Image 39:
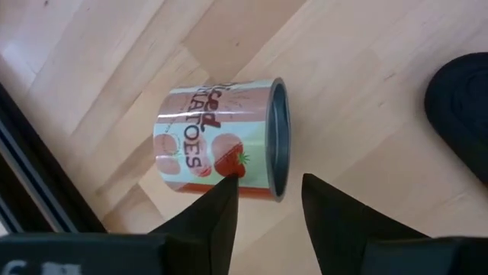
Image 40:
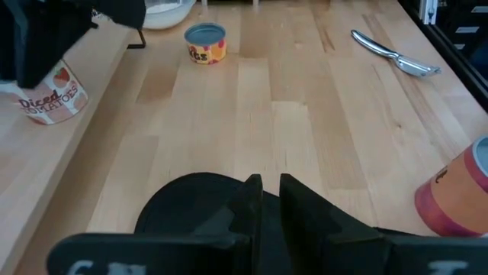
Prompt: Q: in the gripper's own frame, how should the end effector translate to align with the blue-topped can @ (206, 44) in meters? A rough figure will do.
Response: left 0.07, then up 0.06

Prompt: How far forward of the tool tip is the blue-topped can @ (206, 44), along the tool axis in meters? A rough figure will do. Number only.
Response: 0.30

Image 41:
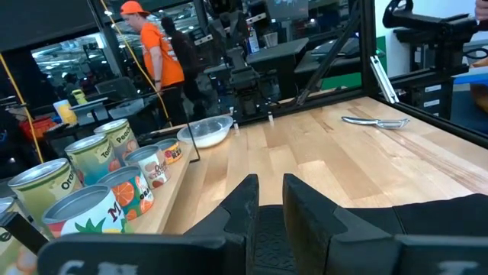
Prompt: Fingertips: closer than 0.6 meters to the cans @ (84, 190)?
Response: yes

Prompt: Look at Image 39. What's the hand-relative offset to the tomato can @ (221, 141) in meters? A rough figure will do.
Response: left 0.02, then up 0.02, then forward 0.01

